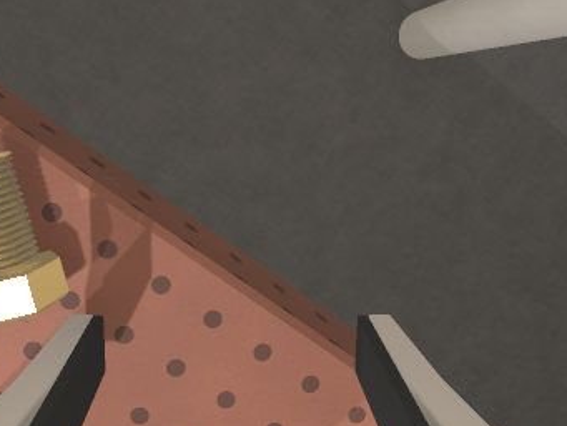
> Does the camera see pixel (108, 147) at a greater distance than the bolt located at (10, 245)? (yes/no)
yes
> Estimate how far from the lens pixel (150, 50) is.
80.5 cm.
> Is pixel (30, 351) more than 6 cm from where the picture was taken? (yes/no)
yes
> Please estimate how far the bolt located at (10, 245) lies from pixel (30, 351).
About 3.2 cm, straight-line.
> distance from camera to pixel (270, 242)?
Roughly 93.7 cm from the viewpoint.
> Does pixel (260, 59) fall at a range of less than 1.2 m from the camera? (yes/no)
yes
